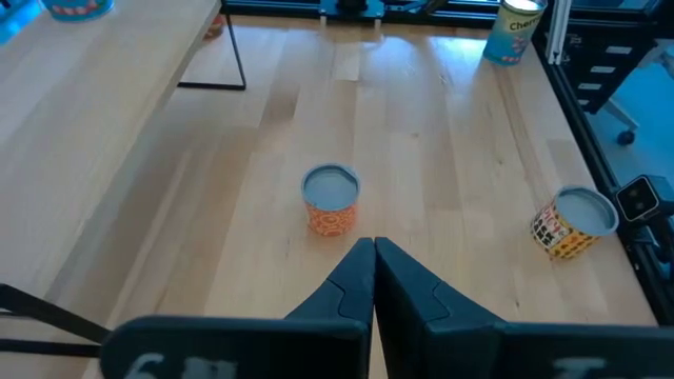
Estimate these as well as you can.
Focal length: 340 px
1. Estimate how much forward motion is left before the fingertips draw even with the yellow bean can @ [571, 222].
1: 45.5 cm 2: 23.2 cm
2
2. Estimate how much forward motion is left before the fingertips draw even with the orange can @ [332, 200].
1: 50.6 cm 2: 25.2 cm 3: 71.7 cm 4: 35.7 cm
2
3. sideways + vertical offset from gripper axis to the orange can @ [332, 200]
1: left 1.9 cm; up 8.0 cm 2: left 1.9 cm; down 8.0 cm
2
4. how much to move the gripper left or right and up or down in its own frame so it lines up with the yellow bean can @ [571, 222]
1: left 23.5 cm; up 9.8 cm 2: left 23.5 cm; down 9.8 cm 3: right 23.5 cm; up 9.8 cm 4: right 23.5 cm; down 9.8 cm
4
